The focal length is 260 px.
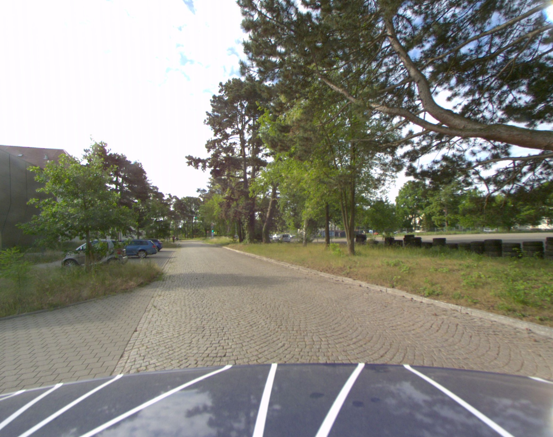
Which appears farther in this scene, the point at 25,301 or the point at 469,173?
the point at 469,173

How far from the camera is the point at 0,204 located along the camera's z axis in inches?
940

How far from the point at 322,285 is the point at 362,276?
1418 millimetres

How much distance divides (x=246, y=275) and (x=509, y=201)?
1036 centimetres

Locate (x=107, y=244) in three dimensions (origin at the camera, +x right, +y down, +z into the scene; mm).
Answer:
(-8603, 1332, 13001)

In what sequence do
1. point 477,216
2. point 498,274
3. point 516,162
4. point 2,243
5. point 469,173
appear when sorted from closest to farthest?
point 498,274
point 516,162
point 469,173
point 477,216
point 2,243

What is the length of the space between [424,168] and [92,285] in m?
12.4

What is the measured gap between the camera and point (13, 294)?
5924 mm

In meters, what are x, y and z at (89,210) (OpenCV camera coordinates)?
(-7.89, -0.30, 10.80)

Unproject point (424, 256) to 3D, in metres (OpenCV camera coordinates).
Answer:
(7.46, 1.96, 13.01)

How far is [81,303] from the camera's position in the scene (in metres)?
6.42

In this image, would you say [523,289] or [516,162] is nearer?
[523,289]

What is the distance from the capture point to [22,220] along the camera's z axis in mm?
26940

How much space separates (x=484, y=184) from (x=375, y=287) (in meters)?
6.52

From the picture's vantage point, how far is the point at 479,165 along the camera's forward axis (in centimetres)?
1003

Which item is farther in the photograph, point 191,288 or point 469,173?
point 469,173

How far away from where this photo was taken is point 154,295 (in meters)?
7.57

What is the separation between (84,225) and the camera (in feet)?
31.1

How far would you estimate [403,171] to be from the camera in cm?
1122

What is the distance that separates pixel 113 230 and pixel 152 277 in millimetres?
3203

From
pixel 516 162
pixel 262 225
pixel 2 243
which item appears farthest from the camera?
pixel 262 225

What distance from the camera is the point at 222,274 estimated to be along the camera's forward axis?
427 inches

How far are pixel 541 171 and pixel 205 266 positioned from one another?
14501 mm
